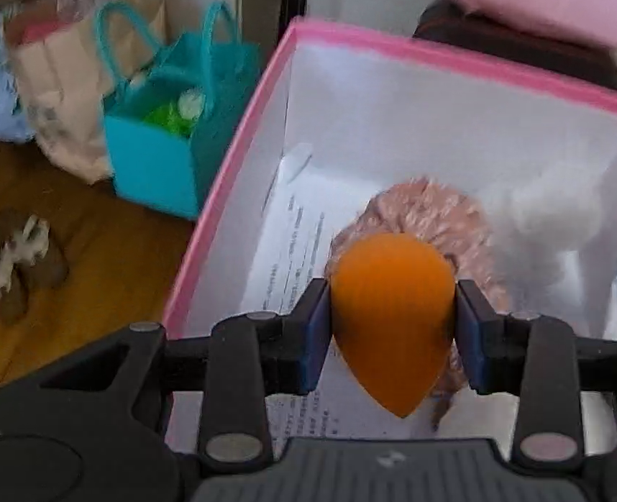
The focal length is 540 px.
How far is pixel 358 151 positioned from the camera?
30.8 cm

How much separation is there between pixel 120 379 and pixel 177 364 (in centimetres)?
1.8

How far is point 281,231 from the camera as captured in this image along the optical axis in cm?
30.4

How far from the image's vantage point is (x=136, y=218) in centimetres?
112.6

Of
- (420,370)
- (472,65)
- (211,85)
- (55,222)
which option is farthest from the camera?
(55,222)

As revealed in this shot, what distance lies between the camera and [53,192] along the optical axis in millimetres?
1143

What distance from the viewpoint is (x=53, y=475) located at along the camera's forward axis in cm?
5.8

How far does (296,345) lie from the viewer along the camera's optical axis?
117 mm

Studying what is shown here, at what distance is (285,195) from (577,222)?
0.170 meters

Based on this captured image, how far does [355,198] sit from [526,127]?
10.9 cm

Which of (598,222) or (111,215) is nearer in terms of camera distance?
(598,222)

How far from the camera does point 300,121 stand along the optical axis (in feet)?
0.987

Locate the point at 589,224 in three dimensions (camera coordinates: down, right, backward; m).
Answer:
(-0.011, 0.158, -0.276)

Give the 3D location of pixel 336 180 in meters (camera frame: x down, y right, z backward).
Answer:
(-0.043, 0.017, -0.326)

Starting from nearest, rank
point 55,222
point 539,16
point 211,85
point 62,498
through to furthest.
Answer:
point 62,498, point 539,16, point 211,85, point 55,222

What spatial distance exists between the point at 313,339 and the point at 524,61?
70.9cm

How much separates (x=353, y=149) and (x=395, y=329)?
187mm

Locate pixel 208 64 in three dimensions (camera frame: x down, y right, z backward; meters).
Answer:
(-0.276, -0.158, -0.771)

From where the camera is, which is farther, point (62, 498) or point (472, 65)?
point (472, 65)

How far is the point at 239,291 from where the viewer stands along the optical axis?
0.258 meters

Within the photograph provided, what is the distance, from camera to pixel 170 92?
88.7cm

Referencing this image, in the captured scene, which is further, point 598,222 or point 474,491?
point 598,222

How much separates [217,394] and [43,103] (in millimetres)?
920
